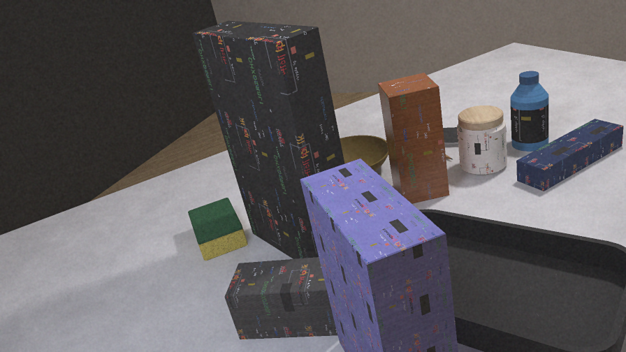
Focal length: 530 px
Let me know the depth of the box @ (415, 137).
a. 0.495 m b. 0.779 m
b
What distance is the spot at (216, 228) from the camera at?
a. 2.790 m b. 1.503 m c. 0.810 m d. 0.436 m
c
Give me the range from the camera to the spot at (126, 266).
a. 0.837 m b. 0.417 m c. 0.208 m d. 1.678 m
a
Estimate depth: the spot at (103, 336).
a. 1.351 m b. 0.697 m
b
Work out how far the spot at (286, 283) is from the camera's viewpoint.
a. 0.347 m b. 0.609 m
b
